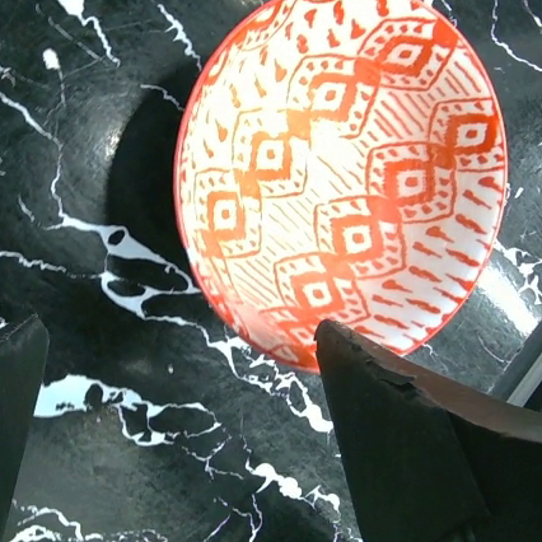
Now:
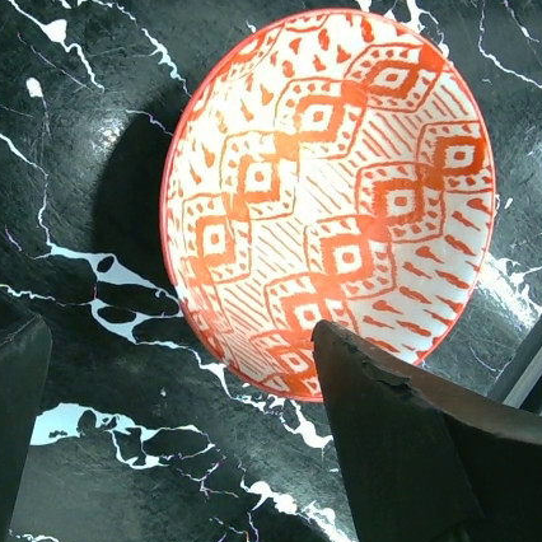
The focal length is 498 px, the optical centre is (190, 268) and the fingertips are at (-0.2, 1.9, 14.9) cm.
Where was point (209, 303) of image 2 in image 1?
[219, 275]
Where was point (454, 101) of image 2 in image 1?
[467, 77]
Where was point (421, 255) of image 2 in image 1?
[432, 234]
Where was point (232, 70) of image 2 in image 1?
[247, 38]
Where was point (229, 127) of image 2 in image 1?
[242, 103]
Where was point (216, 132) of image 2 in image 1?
[230, 106]
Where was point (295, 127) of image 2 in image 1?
[308, 106]
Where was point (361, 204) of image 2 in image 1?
[372, 185]
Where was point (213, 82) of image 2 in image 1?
[228, 47]
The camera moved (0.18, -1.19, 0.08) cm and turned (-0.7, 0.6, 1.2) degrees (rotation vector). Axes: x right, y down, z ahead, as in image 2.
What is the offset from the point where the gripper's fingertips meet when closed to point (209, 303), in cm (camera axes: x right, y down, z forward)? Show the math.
Same point in image 1: (219, 275)
Lens distortion: small
Without the rotation = (219, 275) rotated by (0.7, -0.6, -1.2) degrees = (214, 268)
Disparity in y = 268 − 303 = -35 px
Pixels from centre = 268 − 268 = 0 px
Depth = (focal length × move down − pixels from centre × move ahead) ÷ disparity = (498 × (-1.19) − 0 × 0.08) ÷ (-35) = (-592.62 − 0) ÷ (-35) = -592.62 ÷ (-35) = 16.9 cm
Right of the camera = (x − centre x) × depth ÷ focal length = (209 − 190) × 16.9 ÷ 498 = 0.6 cm
Down from the camera = (y − centre y) × depth ÷ focal length = (303 − 268) × 16.9 ÷ 498 = 1.2 cm
Offset = (right, down, depth) − fingertips = (0.6, 1.2, 16.9) − (-0.2, 1.9, 14.9) = (0.8, -0.7, 2.0) cm
Would the fingertips close on that exact spot? no
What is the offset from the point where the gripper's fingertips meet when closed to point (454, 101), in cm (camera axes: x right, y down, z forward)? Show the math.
Same point in image 1: (467, 77)
Lens distortion: small
Without the rotation = (467, 77) rotated by (0.7, -0.6, -1.2) degrees = (457, 65)
Disparity in y = 65 − 101 = -36 px
Pixels from centre = 65 − 268 = -203 px
Depth = (focal length × move down − pixels from centre × move ahead) ÷ disparity = (498 × (-1.19) − (-203) × 0.08) ÷ (-36) = (-592.62 − (-16.24)) ÷ (-36) = -576.38 ÷ (-36) = 16.0 cm
Right of the camera = (x − centre x) × depth ÷ focal length = (454 − 190) × 16.0 ÷ 498 = 8.5 cm
Down from the camera = (y − centre y) × depth ÷ focal length = (101 − 268) × 16.0 ÷ 498 = -5.4 cm
Offset = (right, down, depth) − fingertips = (8.5, -5.4, 16.0) − (-0.2, 1.9, 14.9) = (8.7, -7.3, 1.1) cm
Would the fingertips close on that exact spot? no
